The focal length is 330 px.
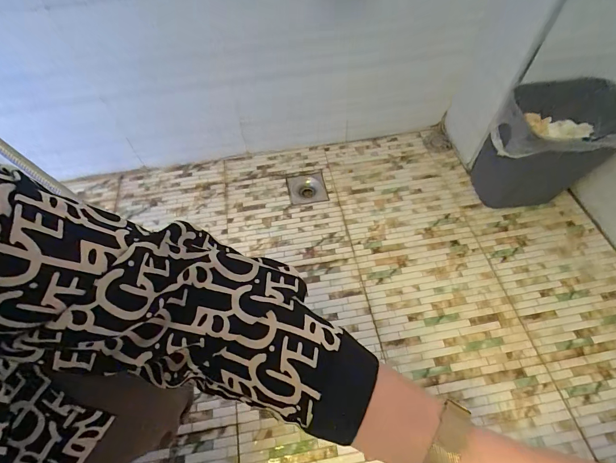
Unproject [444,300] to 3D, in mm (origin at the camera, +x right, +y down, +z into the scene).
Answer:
(299, 150, 730)

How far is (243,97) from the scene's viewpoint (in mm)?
845

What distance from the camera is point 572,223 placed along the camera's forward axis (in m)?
0.867

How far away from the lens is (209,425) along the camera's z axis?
2.008 feet

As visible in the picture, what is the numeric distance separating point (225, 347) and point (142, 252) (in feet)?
0.282

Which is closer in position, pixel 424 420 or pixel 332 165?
pixel 424 420

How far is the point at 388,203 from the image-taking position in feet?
2.885

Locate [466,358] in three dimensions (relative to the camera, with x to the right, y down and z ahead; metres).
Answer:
(0.316, 0.252, 0.661)

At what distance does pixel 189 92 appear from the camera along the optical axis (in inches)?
30.51

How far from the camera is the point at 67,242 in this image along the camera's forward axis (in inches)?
7.81

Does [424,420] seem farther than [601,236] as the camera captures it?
No

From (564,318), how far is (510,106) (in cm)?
47.1

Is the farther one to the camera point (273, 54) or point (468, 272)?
point (468, 272)

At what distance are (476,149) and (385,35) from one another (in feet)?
1.505

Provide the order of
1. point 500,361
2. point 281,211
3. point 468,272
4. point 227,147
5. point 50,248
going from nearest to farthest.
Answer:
point 50,248
point 500,361
point 468,272
point 281,211
point 227,147

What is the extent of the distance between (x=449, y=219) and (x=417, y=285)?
211 mm

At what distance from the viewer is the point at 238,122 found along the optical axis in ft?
3.049

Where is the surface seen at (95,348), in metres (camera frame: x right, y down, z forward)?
(-0.150, 0.083, 0.233)

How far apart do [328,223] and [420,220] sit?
0.770ft

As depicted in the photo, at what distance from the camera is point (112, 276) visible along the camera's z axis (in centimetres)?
21.0

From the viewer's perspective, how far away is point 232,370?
23.3 centimetres

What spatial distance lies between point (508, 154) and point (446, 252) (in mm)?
252

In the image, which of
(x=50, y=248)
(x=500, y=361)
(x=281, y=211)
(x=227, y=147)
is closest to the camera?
(x=50, y=248)
